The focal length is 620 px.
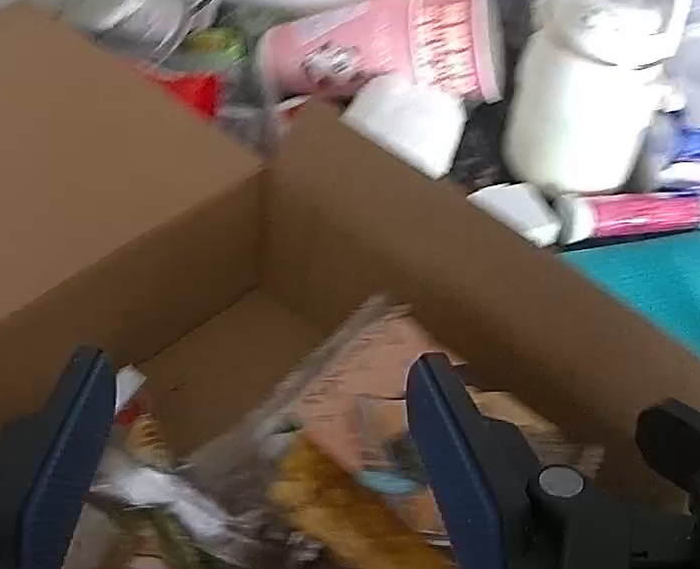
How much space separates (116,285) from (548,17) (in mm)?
301

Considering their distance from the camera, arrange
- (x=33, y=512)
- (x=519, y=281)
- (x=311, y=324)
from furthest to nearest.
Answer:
(x=311, y=324), (x=519, y=281), (x=33, y=512)

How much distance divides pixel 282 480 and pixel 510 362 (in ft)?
0.318

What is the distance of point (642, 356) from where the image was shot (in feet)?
0.666

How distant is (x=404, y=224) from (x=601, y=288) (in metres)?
0.083

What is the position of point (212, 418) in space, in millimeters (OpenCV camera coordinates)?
(-63, 64, 282)

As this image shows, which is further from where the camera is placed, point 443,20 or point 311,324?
point 443,20

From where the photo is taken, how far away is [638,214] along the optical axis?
38.8 cm

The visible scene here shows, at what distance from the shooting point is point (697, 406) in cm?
19.4

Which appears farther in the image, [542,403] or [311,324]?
[311,324]

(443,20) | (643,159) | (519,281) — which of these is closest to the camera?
(519,281)

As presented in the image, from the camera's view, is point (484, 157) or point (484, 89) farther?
point (484, 157)

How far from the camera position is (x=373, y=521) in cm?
20.1

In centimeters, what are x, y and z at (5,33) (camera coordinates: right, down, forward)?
(-21.9, -15.9, 32.6)

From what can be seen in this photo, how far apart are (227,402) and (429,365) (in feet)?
0.635

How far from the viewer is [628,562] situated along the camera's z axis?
6.7 centimetres

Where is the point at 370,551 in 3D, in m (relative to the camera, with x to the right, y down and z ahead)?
(0.009, 0.092, 0.198)

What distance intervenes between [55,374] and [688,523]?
0.241 metres

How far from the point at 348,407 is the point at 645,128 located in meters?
0.348

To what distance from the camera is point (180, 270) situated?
0.271 meters

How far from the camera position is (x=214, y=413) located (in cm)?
28.3

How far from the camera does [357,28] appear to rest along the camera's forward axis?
404 mm

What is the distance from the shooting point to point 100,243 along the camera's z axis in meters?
0.231
